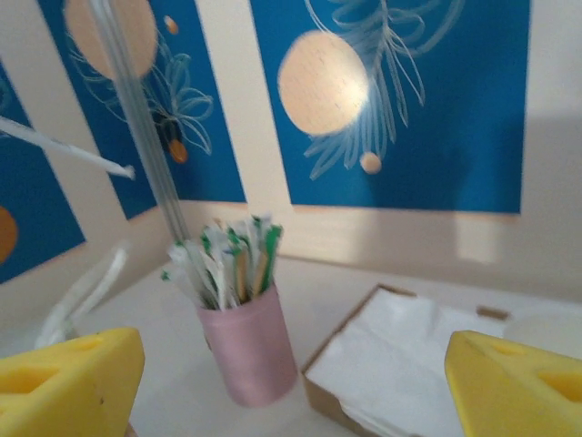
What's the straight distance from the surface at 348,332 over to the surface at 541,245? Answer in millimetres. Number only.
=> 325
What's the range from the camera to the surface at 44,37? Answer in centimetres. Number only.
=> 72.6
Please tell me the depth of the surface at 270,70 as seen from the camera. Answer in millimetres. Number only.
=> 657
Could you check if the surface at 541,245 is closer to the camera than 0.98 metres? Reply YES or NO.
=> YES
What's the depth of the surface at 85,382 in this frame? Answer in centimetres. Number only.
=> 7.0
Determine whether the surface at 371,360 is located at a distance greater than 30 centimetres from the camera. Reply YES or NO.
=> YES
